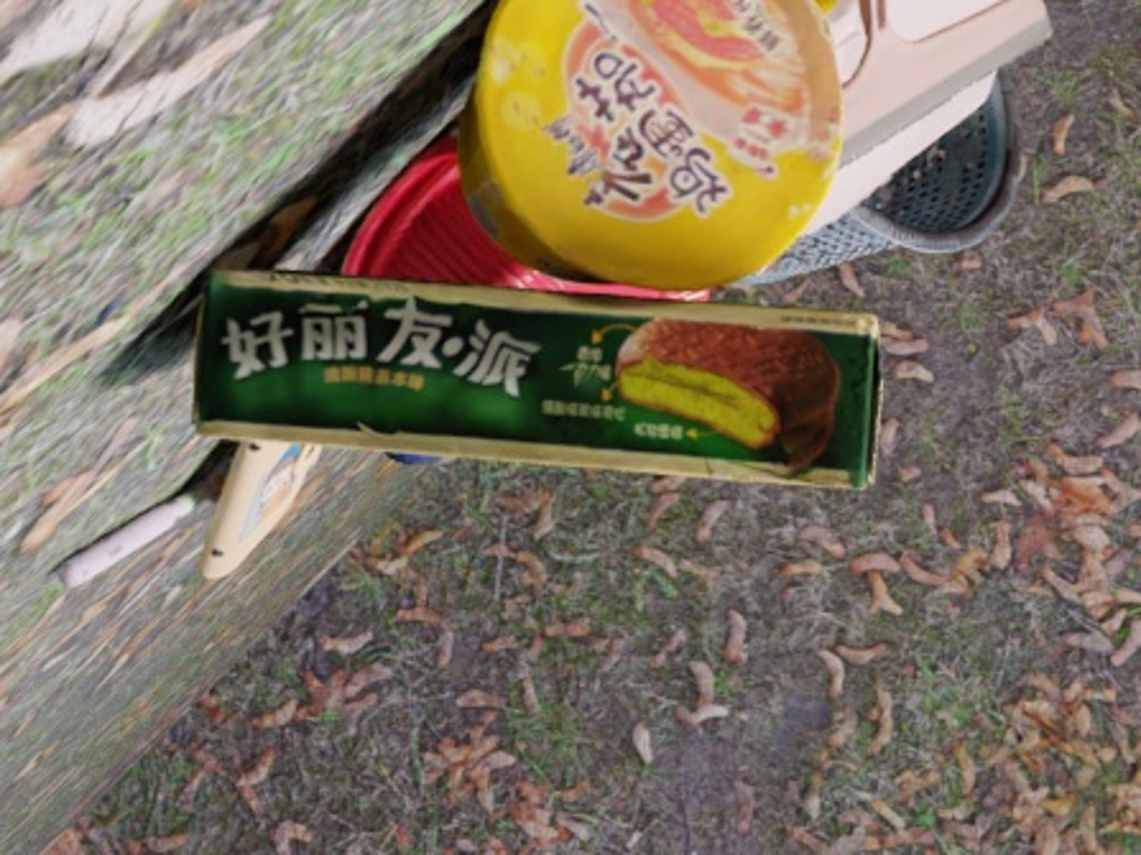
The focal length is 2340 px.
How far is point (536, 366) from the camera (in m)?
0.83
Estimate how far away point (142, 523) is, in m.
1.17
